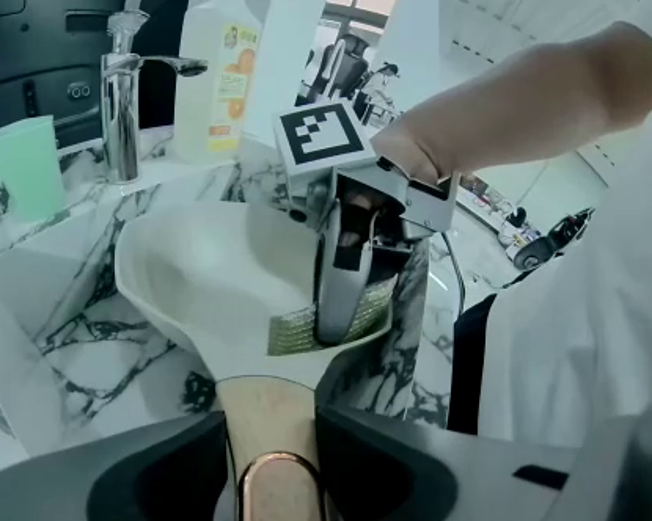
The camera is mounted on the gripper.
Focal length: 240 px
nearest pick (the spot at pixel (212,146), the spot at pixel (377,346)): the spot at pixel (377,346)
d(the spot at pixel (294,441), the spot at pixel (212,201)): 352 millimetres
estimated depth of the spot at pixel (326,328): 177 millimetres
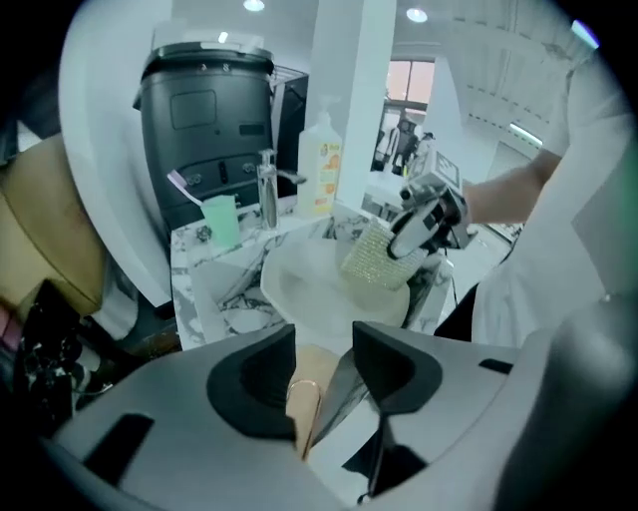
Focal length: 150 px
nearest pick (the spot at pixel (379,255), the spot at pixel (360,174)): the spot at pixel (379,255)
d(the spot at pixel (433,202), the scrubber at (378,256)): 115 millimetres
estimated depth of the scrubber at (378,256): 203 millimetres
